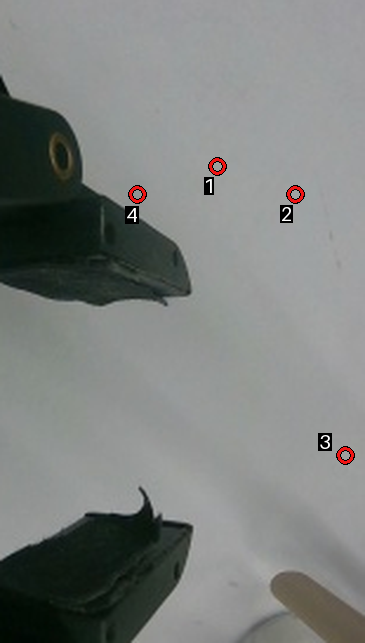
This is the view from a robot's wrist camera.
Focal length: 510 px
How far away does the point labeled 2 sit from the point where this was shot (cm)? 23.9
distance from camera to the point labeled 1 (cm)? 22.1
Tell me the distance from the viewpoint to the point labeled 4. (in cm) 20.4
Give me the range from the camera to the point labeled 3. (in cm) 25.1
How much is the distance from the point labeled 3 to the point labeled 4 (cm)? 15.8
